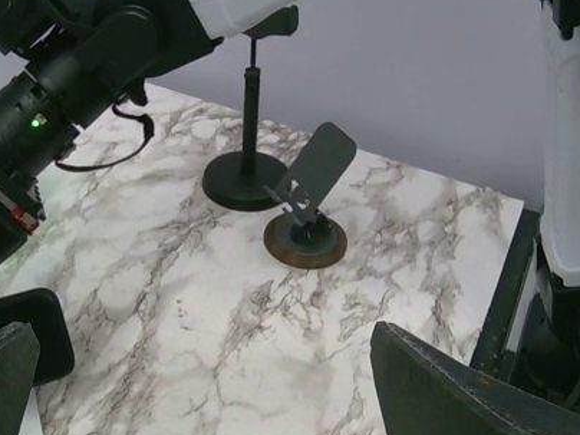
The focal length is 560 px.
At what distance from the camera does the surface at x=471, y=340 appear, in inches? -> The depth of the surface at x=471, y=340 is 21.9 inches.
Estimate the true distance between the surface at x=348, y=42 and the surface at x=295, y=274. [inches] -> Measured point to point, the surface at x=348, y=42 and the surface at x=295, y=274 are 13.5 inches apart.
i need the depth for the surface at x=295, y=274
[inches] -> The camera sees the surface at x=295, y=274 at a depth of 23.7 inches.
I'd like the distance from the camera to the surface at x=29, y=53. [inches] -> By my estimate, the surface at x=29, y=53 is 13.7 inches from the camera.
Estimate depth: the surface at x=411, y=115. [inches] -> By my estimate, the surface at x=411, y=115 is 31.1 inches from the camera.
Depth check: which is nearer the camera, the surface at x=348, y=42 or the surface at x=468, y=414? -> In the depth comparison of the surface at x=348, y=42 and the surface at x=468, y=414, the closer one is the surface at x=468, y=414.
